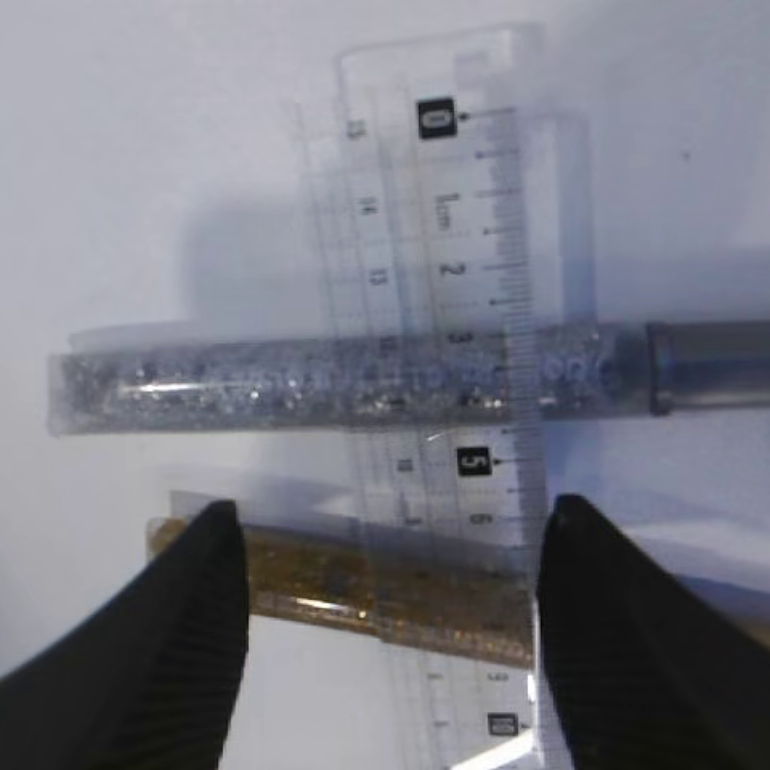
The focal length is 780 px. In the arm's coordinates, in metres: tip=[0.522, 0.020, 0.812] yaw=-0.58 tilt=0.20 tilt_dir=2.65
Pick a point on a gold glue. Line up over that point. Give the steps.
Gold glue: pixel (377, 586)
Going straight down, the gripper lands at: (402, 469)
Gap right in the picture: about -0.005 m
Gap up in the picture: about -0.022 m
Picture right, in the arm's axes = (cos(yaw), sin(yaw)) = (cos(-0.58), sin(-0.58)) = (0.836, -0.548)
Picture up, in the arm's axes = (-sin(yaw), cos(yaw)) = (0.548, 0.836)
Move = gap right * picture right + gap up * picture up = -0.005 * (0.836, -0.548) + (-0.022) * (0.548, 0.836) = (-0.016, -0.016) m
Target = tip + move = (0.522, 0.020) + (-0.016, -0.016) = (0.506, 0.004) m
Length of the move = sqrt((-0.016)^2 + (-0.016)^2) = 0.023 m
Lined up already (within 0.02 m)? 0.023 >= 0.02, so no
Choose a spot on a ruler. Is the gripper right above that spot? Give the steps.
Ruler: pixel (482, 401)
Going straight down, the gripper lands at: (402, 469)
Gap right in the picture: about 0.013 m
Gap up in the picture: about 0.015 m
Picture right, in the arm's axes = (cos(yaw), sin(yaw)) = (cos(-0.58), sin(-0.58)) = (0.836, -0.548)
Picture up, in the arm's axes = (-sin(yaw), cos(yaw)) = (0.548, 0.836)
Move = gap right * picture right + gap up * picture up = 0.013 * (0.836, -0.548) + 0.015 * (0.548, 0.836) = (0.019, 0.005) m
Target = tip + move = (0.522, 0.020) + (0.019, 0.005) = (0.541, 0.025) m
Length of the move = sqrt(0.019^2 + 0.005^2) = 0.01965 m
Lined up (within 0.02 m)? 0.01965 < 0.02, so yes
